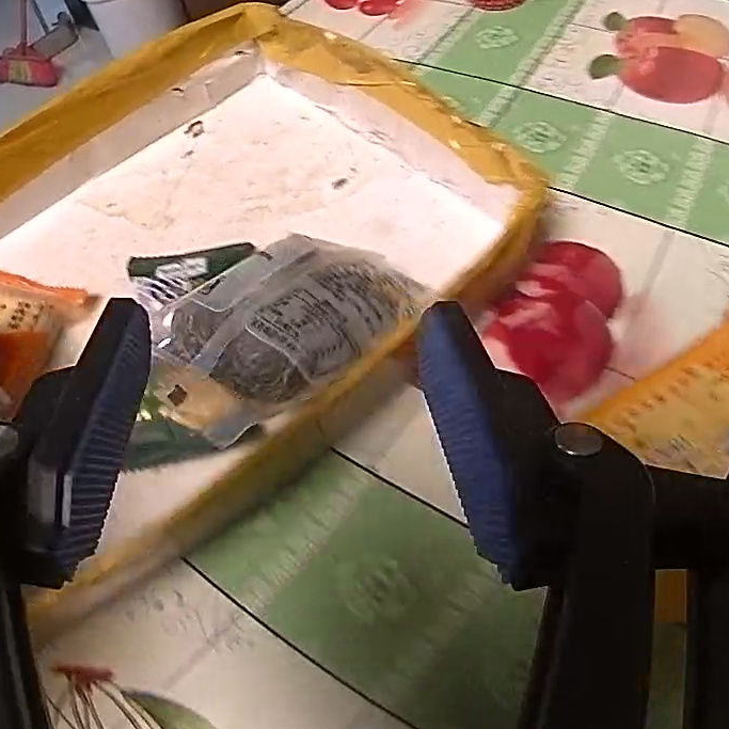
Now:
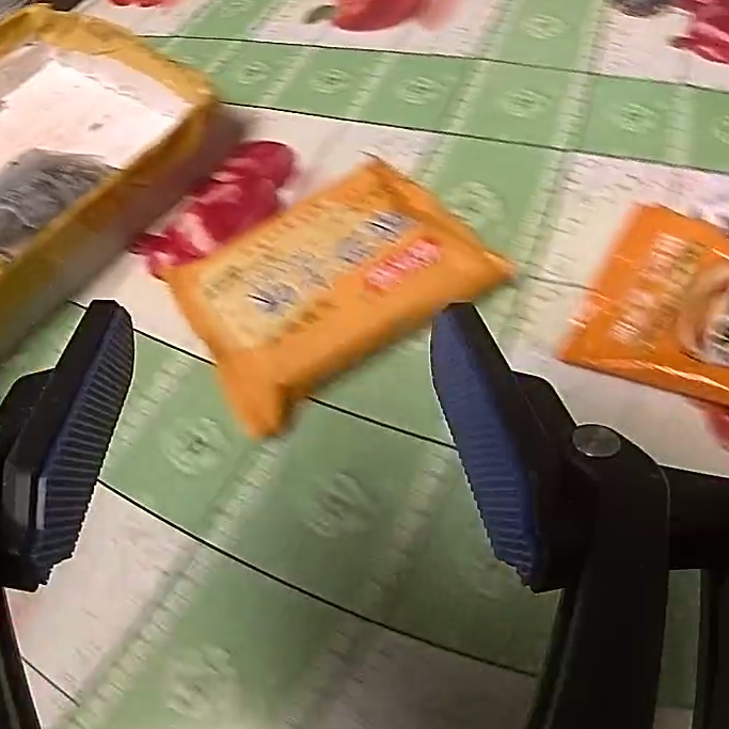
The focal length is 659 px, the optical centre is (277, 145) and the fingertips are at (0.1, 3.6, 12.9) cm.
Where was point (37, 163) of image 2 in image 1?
[303, 263]
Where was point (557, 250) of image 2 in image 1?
out of view
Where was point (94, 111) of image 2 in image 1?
[335, 160]
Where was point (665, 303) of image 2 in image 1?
out of view
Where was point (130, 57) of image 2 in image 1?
[399, 100]
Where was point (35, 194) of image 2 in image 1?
[310, 323]
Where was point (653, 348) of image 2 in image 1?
out of view
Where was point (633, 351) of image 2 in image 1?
out of view
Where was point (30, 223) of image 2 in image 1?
[303, 369]
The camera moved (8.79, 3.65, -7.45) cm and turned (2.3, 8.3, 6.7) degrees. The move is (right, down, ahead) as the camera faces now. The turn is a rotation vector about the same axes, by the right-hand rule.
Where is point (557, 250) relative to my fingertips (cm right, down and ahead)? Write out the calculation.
In image 1: out of view, so can't triangulate
Estimated depth ~ 21.9 cm
Right of the camera ~ 10.0 cm
Down from the camera ~ 3.7 cm
From the fingertips = (right, down, depth) - fingertips = (10.0, 3.7, 21.9) - (0.1, 3.6, 12.9) = (9.9, 0.1, 9.0) cm
Is that point where the fingertips would close? no
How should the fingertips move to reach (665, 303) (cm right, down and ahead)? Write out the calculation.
In image 1: out of view, so can't triangulate
Estimated depth ~ 17.3 cm
Right of the camera ~ 11.9 cm
Down from the camera ~ 4.8 cm
From the fingertips = (right, down, depth) - fingertips = (11.9, 4.8, 17.3) - (0.1, 3.6, 12.9) = (11.8, 1.2, 4.4) cm
Is that point where the fingertips would close? no
